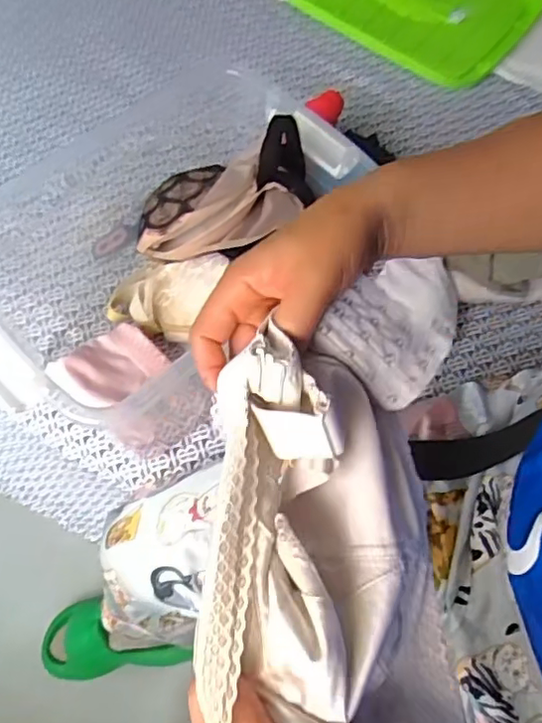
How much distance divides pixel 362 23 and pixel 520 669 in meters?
0.845

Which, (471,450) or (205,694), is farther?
(471,450)

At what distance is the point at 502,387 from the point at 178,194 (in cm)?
33.1

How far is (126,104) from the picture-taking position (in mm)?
795

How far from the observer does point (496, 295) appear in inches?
26.18

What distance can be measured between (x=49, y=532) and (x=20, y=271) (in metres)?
0.488

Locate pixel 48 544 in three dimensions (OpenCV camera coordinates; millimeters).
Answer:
(-371, 308, 963)

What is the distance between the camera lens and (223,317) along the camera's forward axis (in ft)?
1.063

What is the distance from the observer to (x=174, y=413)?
1.964 ft

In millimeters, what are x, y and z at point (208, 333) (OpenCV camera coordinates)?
(-34, -14, 325)

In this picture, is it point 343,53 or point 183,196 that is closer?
point 183,196

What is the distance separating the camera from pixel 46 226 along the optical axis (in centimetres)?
69.9

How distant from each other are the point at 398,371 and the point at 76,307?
1.442 feet

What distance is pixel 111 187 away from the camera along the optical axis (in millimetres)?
731

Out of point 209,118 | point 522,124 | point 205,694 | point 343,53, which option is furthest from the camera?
point 343,53

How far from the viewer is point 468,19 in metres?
0.901

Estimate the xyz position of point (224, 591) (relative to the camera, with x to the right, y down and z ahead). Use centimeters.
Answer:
(-2.2, 10.8, 26.8)

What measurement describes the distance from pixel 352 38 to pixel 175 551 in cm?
76.3

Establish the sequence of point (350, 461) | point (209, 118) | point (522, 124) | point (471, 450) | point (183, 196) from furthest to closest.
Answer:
point (209, 118)
point (183, 196)
point (471, 450)
point (522, 124)
point (350, 461)

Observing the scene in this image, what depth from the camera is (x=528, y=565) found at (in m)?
0.328

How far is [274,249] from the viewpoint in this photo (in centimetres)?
31.7

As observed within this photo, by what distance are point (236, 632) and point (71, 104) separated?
0.733m

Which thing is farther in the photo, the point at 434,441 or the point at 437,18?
the point at 437,18
